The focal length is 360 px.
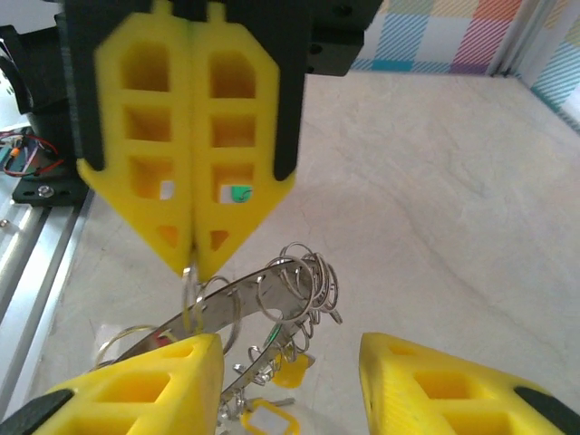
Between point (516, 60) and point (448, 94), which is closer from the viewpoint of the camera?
point (448, 94)

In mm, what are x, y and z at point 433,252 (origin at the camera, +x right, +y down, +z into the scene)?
(158, 36, 379)

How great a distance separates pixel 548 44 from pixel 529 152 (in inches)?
12.00

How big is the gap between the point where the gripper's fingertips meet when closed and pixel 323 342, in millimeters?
223

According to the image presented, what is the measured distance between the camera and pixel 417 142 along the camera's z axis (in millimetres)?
513

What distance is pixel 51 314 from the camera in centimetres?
29.8

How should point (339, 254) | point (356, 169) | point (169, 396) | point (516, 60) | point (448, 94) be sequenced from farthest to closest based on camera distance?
point (516, 60) > point (448, 94) > point (356, 169) > point (339, 254) > point (169, 396)

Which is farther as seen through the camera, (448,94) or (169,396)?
(448,94)

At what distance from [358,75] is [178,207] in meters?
0.630

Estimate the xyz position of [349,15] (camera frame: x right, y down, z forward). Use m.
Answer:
(0.019, -0.062, 0.108)

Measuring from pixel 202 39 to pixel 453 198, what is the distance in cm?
42.8

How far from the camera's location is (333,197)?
42.3cm

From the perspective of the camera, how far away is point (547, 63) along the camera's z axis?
67.0 cm

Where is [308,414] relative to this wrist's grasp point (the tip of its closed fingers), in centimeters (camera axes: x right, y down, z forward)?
(1.5, 11.1, 17.1)

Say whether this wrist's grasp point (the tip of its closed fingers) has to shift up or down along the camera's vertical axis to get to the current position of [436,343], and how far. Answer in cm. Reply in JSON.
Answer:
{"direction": "down", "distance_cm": 7.4}

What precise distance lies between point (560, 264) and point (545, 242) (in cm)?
3.0

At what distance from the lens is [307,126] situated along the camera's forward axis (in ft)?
1.700

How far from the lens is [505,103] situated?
61.9 centimetres

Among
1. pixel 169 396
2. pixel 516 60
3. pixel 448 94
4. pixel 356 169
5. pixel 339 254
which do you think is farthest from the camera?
pixel 516 60

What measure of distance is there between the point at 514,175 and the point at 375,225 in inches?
9.38

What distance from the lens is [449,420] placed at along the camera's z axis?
0.188 ft

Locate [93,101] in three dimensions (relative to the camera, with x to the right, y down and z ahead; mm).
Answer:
(-41, -25, 76)

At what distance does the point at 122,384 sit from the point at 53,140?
41.2 cm

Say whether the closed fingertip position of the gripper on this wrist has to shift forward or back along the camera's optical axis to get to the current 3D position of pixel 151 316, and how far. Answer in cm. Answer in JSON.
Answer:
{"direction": "forward", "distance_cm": 21.2}

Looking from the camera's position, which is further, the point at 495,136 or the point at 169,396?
the point at 495,136

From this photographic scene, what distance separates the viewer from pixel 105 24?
72 millimetres

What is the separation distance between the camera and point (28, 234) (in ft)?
1.148
